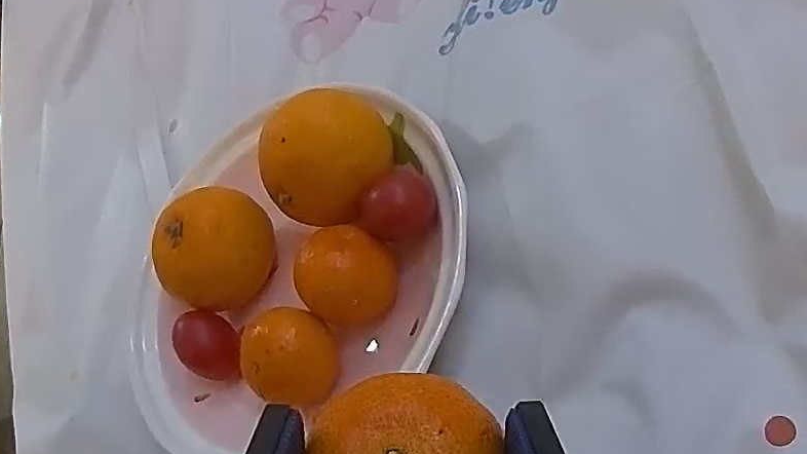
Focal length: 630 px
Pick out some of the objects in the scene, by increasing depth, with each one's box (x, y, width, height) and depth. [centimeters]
- red grape: [359, 166, 78, 76], 25.3 cm
- red grape: [171, 310, 69, 72], 28.7 cm

